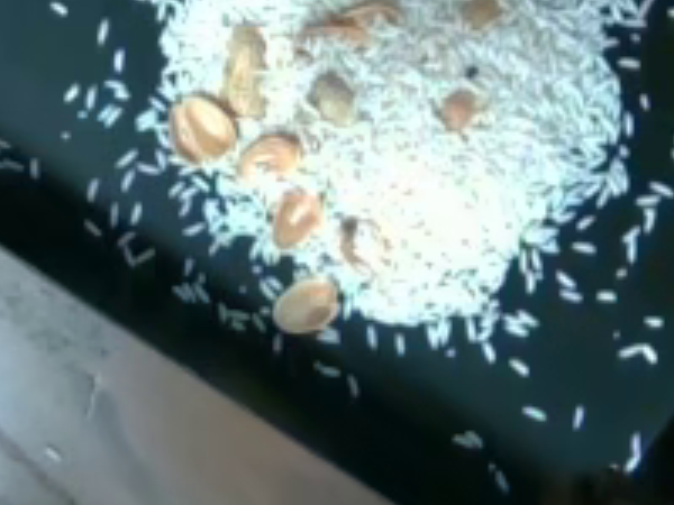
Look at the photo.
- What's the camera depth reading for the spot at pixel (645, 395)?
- ~13.3 in
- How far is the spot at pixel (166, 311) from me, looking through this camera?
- ~12.5 in
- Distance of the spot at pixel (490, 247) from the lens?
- ~12.9 in
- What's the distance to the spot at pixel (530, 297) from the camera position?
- ~13.0 in
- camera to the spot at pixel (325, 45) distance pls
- ~12.4 in
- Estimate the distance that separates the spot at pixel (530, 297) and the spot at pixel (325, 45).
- ~3.6 in
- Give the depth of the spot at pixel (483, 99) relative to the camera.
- ~12.6 in
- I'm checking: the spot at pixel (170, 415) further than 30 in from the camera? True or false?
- False
